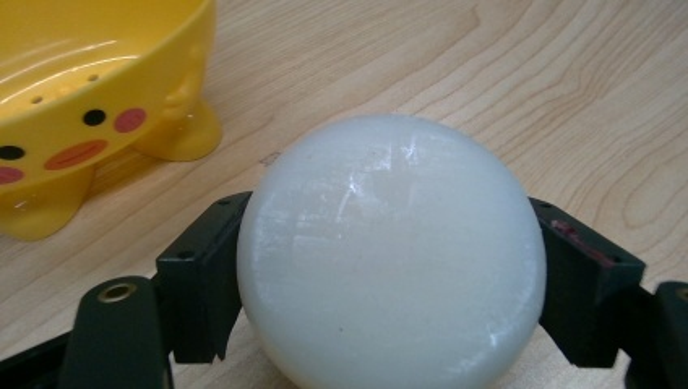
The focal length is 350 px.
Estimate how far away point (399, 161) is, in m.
0.07
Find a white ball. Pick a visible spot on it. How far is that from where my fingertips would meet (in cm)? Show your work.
Where the fingertips would meet: pixel (374, 218), depth ≈ 11.4 cm
White ball: pixel (393, 248), depth ≈ 6.7 cm
Ahead = object depth - fingertip depth = 6.7 - 11.4 = -4.7 cm
Right of the fingertips ≈ 0.0 cm
Down from the fingertips ≈ 0.3 cm
Straight-line distance = sqrt(ahead^2 + right^2 + down^2) = sqrt((-4.7)^2 + 0.0^2 + 0.3^2) = 4.7 cm
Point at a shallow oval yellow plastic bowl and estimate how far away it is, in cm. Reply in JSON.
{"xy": [104, 59], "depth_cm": 13.8}
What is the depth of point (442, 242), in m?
0.07
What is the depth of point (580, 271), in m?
0.07
